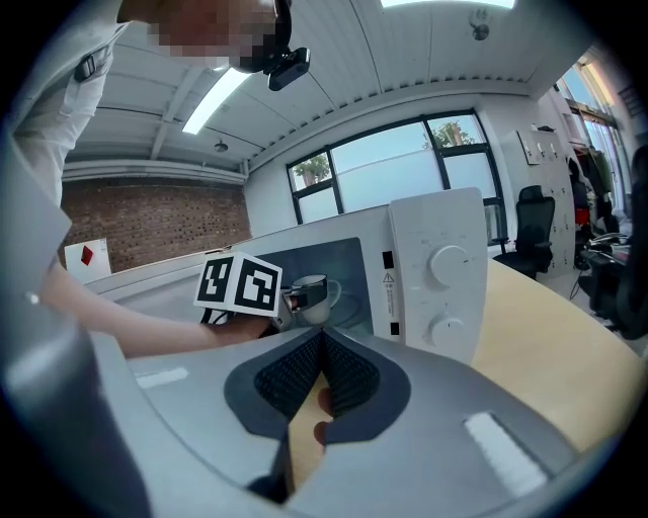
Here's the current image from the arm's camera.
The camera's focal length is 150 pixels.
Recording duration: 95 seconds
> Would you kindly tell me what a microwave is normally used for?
It is normally used for heating food and drinks.
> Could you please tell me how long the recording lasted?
95 seconds.
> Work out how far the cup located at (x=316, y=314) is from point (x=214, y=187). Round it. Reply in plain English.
Taking depth into account, the cup located at (x=316, y=314) and point (x=214, y=187) are 3.5 m apart.
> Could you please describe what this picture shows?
A wide-angle view over a gripper's jaws shows a person reaching towards a cup inside an open white microwave on a wooden table, in a room with a brick wall and large windows.
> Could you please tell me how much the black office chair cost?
I can't tell from the photo.
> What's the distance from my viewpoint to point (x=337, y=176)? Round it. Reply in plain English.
In this image, the depth of point (x=337, y=176) is roughly 2.5 m.
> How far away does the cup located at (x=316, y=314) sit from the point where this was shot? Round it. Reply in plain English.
From the lens, the cup located at (x=316, y=314) is about 0.3 m away.
